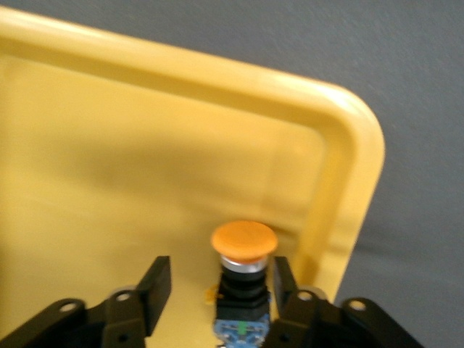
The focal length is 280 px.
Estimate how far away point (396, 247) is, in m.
0.18
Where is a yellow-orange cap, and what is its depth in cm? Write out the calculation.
Location: (245, 242)
Endpoints: (212, 241), (277, 241)
Span in pixels = 277 − 212 = 65 px
Actual span ≈ 3.7 cm
Distance from the camera = focal length × actual span ÷ span in pixels = 280 × 3.7 ÷ 65 = 15.9 cm
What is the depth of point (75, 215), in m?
0.20
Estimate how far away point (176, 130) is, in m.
0.18
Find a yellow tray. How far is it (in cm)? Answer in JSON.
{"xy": [139, 144], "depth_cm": 18.2}
